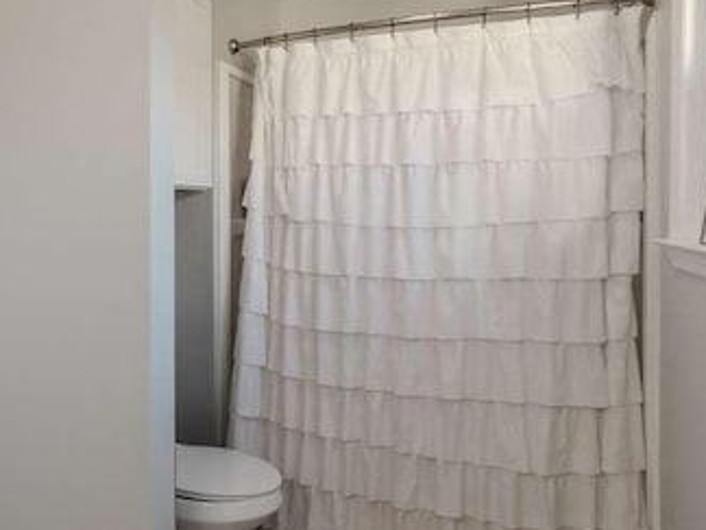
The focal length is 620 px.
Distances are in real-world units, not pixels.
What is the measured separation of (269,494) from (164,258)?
89 centimetres

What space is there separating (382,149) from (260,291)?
28.3 inches

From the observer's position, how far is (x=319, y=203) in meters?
2.34

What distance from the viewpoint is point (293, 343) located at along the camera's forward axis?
2.41 meters

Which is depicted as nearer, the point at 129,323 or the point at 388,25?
the point at 129,323

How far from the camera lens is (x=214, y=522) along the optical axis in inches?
74.3

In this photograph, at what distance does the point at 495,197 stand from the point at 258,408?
1.20 meters

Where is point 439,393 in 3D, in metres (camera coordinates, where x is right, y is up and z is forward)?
(0.27, -0.43, 2.30)

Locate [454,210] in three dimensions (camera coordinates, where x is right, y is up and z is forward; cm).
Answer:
(33, 20, 224)

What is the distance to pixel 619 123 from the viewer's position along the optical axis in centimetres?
213

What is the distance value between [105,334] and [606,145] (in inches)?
64.4

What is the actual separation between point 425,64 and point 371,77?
0.63ft

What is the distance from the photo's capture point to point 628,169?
2.12 m

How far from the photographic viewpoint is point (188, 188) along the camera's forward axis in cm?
223

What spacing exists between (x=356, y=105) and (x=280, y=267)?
0.68 metres

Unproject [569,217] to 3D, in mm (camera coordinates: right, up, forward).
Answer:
(668, 166, 2164)

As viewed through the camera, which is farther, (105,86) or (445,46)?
(445,46)

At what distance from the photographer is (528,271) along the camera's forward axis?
2.21 meters

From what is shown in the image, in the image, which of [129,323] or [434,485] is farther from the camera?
[434,485]

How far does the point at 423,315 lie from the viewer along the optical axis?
2287mm

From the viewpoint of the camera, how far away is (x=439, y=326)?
7.46 ft
